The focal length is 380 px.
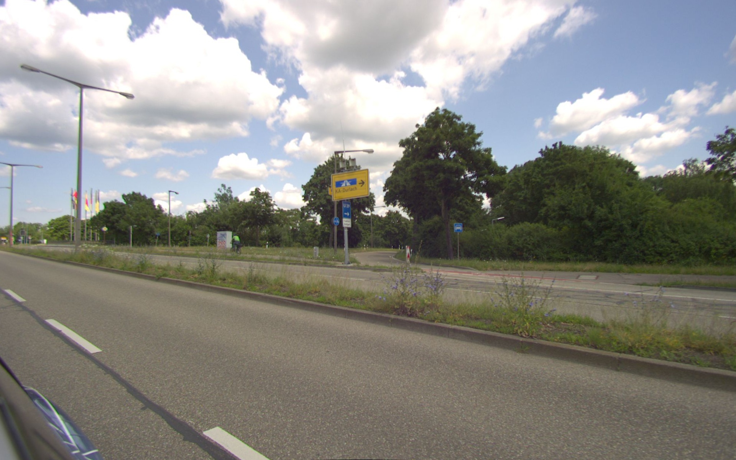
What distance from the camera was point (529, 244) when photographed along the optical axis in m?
26.8

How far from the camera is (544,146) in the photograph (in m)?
43.3

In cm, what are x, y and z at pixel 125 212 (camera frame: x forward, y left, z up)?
(6614, 4088, 262)

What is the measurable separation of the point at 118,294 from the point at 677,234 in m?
25.1

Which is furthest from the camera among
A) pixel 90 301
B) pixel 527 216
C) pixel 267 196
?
pixel 267 196

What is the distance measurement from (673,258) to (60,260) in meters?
33.2

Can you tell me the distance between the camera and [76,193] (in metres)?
22.7

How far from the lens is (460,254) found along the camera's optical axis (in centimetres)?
3216

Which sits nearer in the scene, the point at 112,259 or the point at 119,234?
the point at 112,259

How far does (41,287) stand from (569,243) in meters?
27.0

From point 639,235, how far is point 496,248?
9.83 m

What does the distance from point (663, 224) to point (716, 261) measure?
2860mm

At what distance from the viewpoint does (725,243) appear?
19199 millimetres

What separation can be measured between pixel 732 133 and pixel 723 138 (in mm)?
319

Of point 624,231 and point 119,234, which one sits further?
point 119,234

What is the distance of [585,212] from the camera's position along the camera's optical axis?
2301 cm

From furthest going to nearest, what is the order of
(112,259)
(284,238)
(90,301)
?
(284,238)
(112,259)
(90,301)

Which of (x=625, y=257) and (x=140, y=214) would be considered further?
(x=140, y=214)

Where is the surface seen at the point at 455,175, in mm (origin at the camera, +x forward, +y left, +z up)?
(27104, -6578, 3682)

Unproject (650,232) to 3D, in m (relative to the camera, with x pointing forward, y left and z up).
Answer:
(20.82, -15.69, -0.23)

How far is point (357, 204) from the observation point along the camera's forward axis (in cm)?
5368

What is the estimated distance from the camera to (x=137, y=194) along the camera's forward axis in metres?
71.5

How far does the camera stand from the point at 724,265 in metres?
18.9
